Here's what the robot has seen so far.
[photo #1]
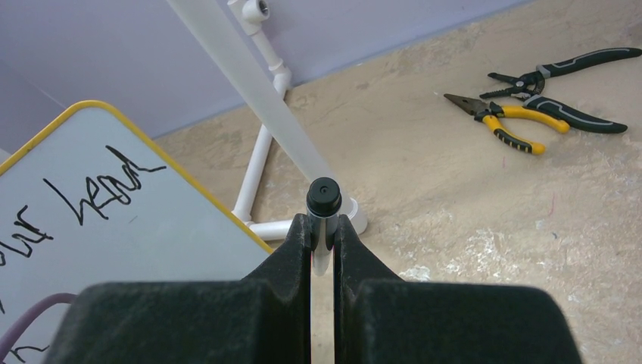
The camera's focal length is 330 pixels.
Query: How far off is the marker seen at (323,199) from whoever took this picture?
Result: 11.2 cm
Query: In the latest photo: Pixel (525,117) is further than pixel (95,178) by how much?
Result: 9.5 cm
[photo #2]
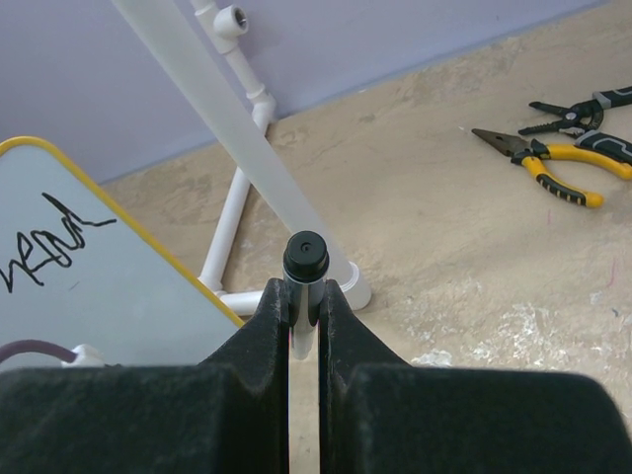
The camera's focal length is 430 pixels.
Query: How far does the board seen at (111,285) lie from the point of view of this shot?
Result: 34.8 cm
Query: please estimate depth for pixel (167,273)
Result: 36.1 cm
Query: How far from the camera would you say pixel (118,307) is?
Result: 35.4 cm
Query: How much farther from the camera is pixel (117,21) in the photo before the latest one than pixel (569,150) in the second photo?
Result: 21.8 cm
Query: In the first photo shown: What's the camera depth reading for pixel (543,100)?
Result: 39.8 cm
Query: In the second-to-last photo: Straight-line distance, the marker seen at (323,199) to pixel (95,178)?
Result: 29.5 cm
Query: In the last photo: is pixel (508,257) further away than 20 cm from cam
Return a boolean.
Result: True
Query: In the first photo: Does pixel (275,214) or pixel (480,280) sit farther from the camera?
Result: Pixel (275,214)
